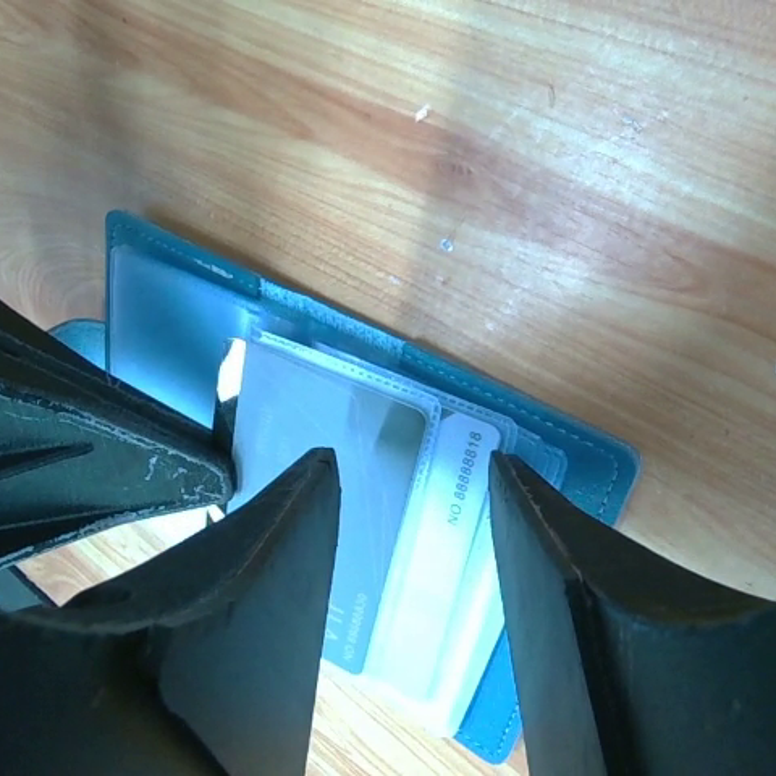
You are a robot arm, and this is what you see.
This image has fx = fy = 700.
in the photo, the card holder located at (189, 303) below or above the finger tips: above
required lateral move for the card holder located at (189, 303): left
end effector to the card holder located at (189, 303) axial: 5 cm
